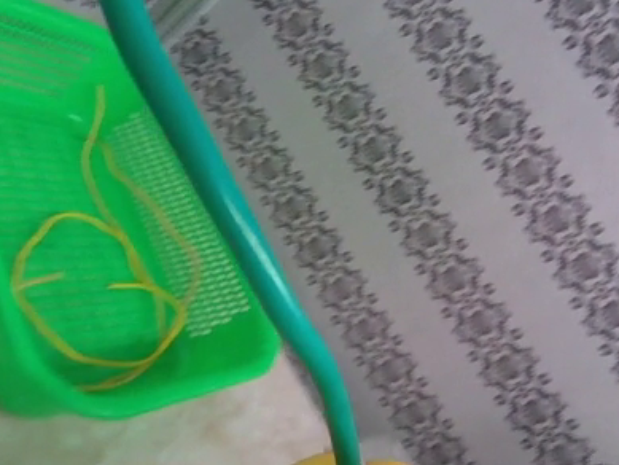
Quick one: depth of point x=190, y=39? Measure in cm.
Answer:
about 84.0cm
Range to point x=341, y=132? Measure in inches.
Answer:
about 29.9in
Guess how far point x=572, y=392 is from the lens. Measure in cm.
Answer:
about 67.1cm
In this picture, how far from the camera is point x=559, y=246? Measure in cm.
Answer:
about 66.0cm
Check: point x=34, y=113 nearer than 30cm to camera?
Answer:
no
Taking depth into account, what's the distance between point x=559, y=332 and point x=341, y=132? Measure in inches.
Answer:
about 13.4in
